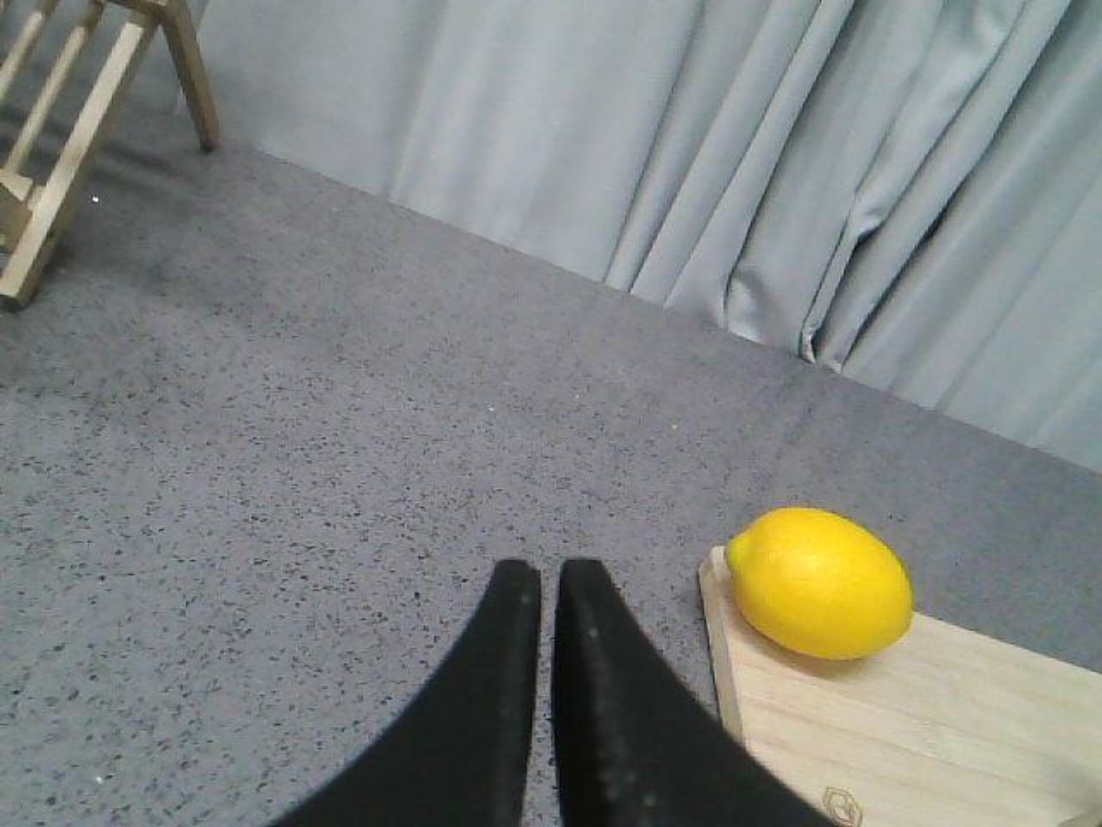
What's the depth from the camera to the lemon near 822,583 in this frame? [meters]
Roughly 0.370 meters

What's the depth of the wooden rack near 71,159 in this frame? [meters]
Roughly 0.437 meters

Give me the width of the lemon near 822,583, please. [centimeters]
Roughly 7.9 centimeters

